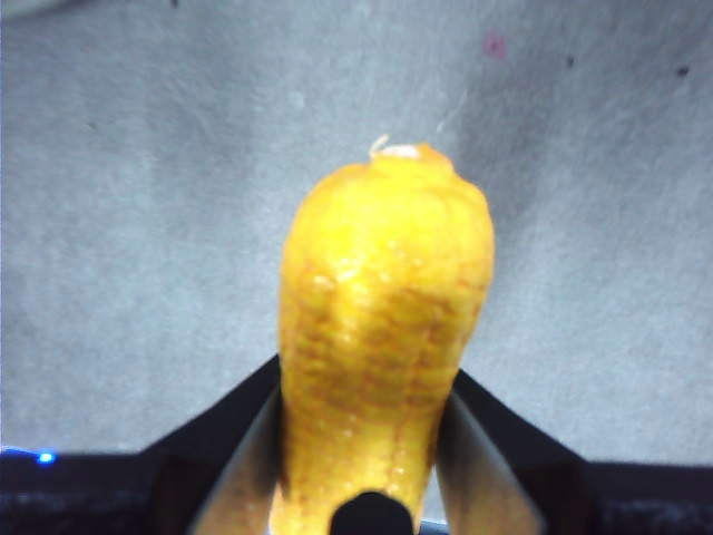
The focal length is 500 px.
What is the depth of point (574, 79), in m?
0.245
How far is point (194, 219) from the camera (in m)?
0.269
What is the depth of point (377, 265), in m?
0.085
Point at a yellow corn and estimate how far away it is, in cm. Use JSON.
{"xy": [390, 245], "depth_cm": 8.6}
